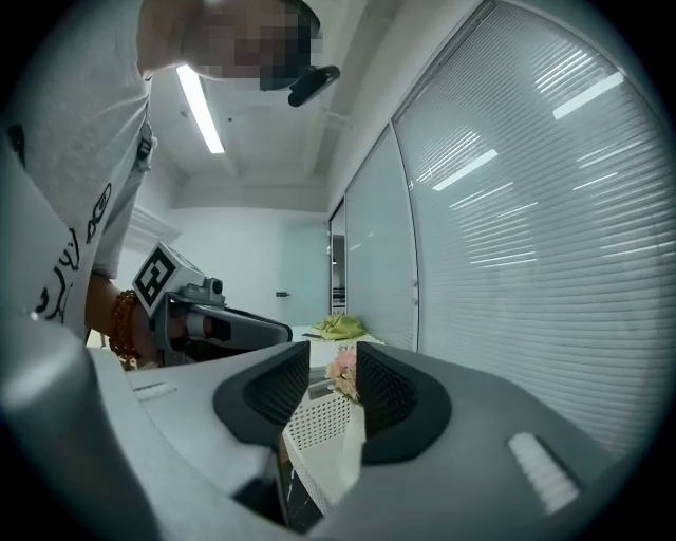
Q1. What is the depth value of the surface at column 374, row 152?
A1. About 1.23 m from the camera.

Q2. How far back from the lens is the flowers @ column 341, row 370?
A2. Approximately 0.27 m.

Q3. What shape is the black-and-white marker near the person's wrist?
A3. Square

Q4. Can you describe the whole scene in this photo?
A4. A fisheye view looks out past a gripper's dark, textured jaws into a white room with glass partitions and blinds on the right. A person in a light shirt with black markings stands on the left, wearing a beaded bracelet and holding a device with a black-and-white marker. Between and beyond the jaws are a pale basket-like item with holes, something pink and flower-like, and a crumpled yellow-green item.

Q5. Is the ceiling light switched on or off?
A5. Switched on

Q6. What depth would a depth sensor at the camera report for the surface at column 192, row 217?
A6. 2.28 m, roughly.

